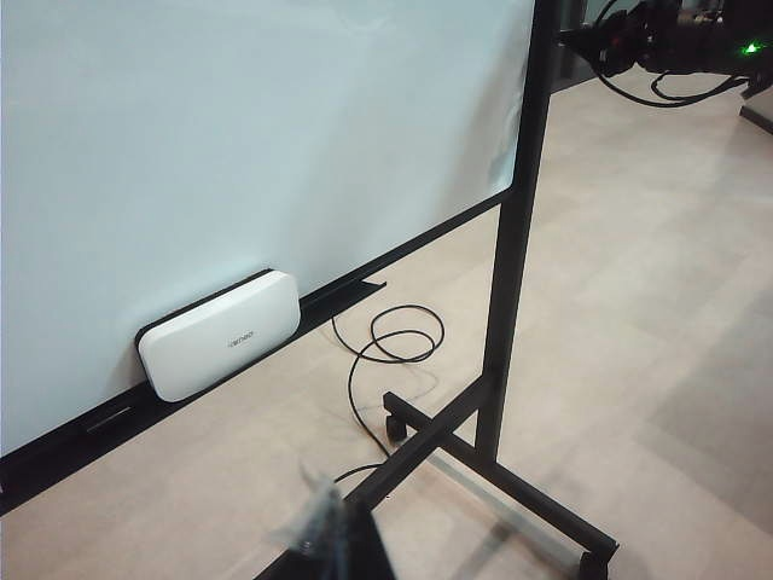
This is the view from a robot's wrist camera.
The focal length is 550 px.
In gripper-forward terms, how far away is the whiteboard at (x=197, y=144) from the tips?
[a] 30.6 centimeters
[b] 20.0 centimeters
a
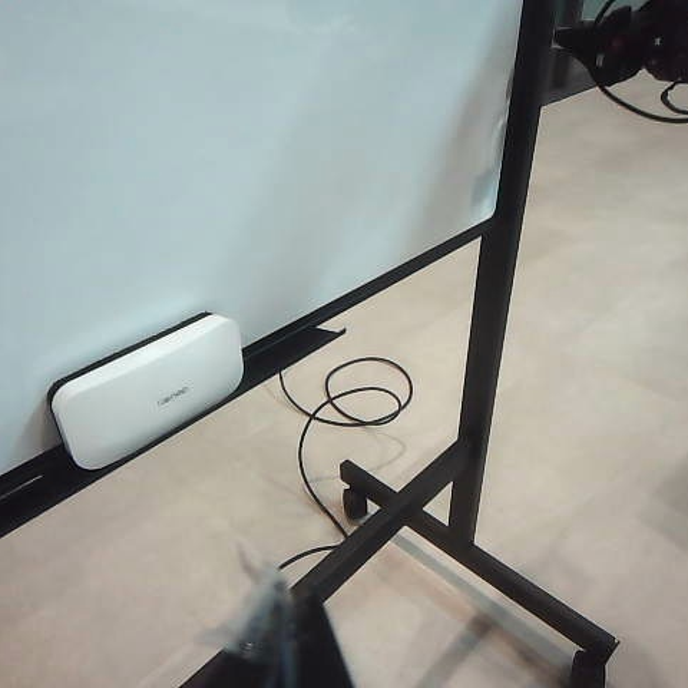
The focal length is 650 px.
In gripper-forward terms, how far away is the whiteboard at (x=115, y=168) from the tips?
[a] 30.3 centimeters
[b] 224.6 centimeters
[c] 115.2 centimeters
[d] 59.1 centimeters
a
